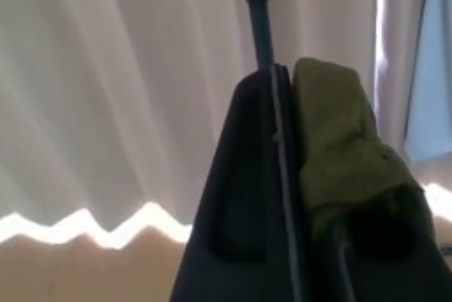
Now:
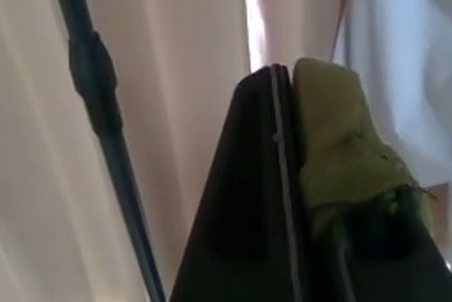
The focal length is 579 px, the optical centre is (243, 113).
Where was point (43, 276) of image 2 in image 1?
[185, 149]
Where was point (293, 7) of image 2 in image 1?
out of view
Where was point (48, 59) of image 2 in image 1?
out of view
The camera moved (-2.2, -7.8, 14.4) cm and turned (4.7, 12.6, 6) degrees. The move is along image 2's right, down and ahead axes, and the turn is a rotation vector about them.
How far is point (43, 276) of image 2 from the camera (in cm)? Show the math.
In image 1: (185, 149)
Lens distortion: small
With the camera's turn undone = (185, 149) rotated by (-4.7, -12.6, -6) degrees = (57, 213)
Shift in y = 213 − 276 = -63 px
Pixels from centre = 213 − 113 = 100 px
Depth = (focal length × move down − pixels from centre × move ahead) / shift = (579 × (-7.8) − 100 × 14.4) / (-63) = (-4516.2 − 1440) / (-63) = -5956.2 / (-63) = 94.5 cm
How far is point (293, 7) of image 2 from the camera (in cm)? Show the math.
In image 1: out of view, so can't triangulate
Depth ≈ 62.0 cm
